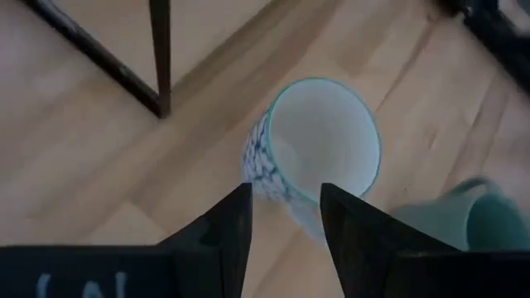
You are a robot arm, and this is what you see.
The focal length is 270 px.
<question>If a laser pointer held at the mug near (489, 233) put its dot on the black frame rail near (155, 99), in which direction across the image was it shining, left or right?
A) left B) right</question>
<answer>A</answer>
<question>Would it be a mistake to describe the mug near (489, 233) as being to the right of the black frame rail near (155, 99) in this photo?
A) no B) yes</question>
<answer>A</answer>
